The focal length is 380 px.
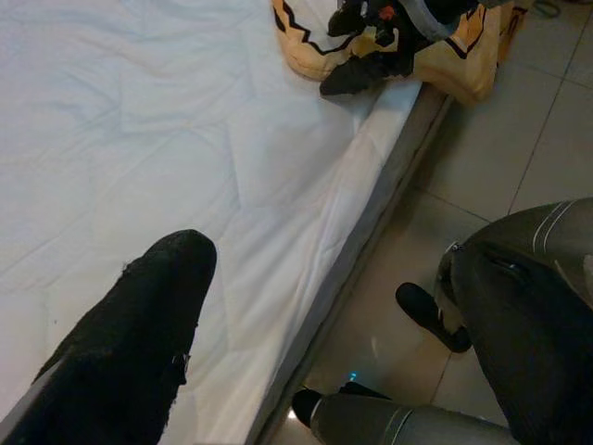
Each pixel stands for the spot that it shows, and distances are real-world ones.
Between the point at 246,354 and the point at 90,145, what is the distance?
0.223 meters

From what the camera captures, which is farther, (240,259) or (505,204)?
(505,204)

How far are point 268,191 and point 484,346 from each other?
0.251 m

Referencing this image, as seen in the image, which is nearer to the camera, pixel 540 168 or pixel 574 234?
pixel 574 234

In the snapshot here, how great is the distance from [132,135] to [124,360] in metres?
0.312

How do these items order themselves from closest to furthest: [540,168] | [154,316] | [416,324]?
[154,316] → [416,324] → [540,168]

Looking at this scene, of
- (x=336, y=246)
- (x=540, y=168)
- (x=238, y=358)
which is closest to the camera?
(x=238, y=358)

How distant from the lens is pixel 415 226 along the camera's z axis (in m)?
0.919

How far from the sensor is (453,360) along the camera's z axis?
82.4cm

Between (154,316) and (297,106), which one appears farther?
(297,106)

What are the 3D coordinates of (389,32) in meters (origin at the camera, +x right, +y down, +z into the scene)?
(0.067, -0.141, 0.273)

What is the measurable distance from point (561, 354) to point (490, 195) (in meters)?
0.990

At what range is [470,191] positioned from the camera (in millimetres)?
949

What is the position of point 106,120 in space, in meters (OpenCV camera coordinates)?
(-0.172, -0.095, 0.338)

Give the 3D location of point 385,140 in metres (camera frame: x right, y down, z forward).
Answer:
(0.081, -0.079, 0.350)

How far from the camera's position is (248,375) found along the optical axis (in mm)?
279

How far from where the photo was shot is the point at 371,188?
33.8cm

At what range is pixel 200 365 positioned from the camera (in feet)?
0.897

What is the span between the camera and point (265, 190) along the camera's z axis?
1.042 feet

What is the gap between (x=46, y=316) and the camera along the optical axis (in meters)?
0.272

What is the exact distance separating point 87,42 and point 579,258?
50.4 centimetres

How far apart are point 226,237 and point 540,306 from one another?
0.252 meters

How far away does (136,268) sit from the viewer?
3.06 inches
